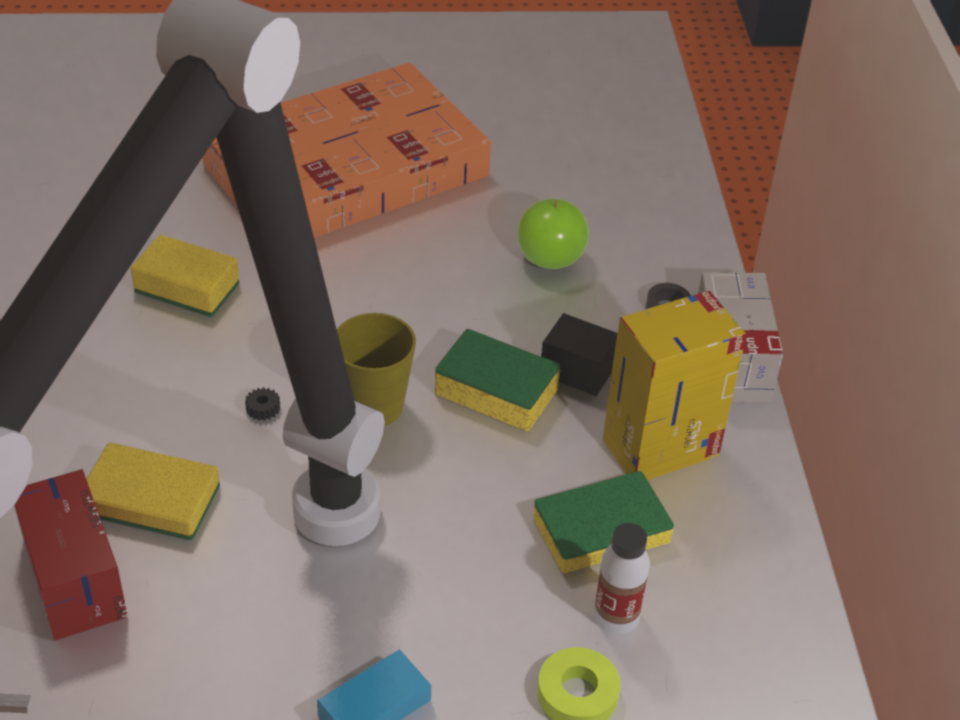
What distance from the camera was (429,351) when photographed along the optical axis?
1.63 meters

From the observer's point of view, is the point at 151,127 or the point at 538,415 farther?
the point at 538,415

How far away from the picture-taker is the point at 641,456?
1.48 metres

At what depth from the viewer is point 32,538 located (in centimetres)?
134.0

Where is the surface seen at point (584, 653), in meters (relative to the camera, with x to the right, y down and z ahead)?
(0.092, 0.257, 1.342)

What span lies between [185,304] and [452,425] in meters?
0.33

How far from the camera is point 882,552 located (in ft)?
6.29

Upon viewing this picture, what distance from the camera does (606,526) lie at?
1.44 m

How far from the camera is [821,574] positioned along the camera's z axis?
143.9 cm

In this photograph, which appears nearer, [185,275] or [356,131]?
[185,275]

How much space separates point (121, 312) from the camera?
1656 millimetres

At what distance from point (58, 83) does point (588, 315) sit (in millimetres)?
774

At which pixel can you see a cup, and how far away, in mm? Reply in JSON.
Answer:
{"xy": [378, 350], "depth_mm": 1559}

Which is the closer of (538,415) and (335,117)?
(538,415)

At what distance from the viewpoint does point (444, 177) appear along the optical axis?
1.81 meters

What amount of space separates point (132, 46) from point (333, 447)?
89.5 centimetres

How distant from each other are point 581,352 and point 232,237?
449 mm

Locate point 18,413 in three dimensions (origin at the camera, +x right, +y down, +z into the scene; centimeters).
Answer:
(-28.6, 3.3, 94.7)
